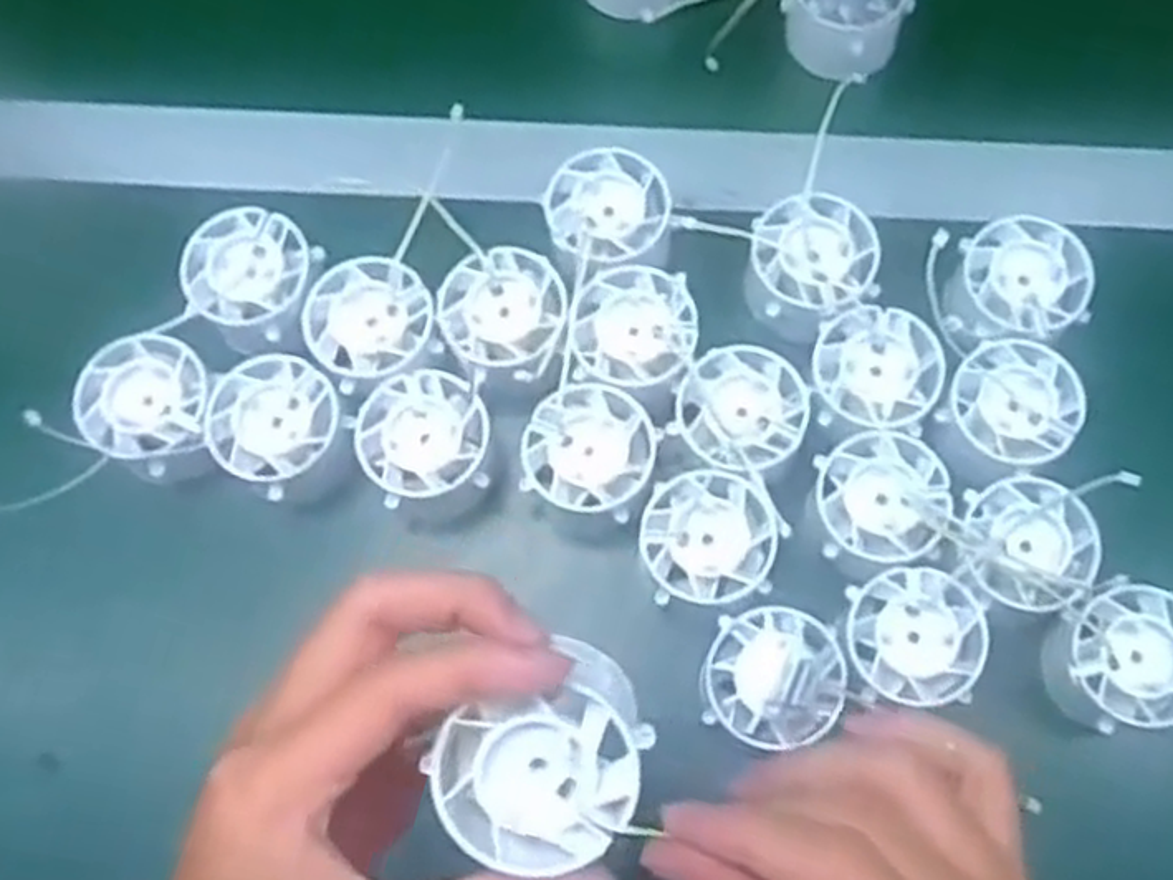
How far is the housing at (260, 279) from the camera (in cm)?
46.2
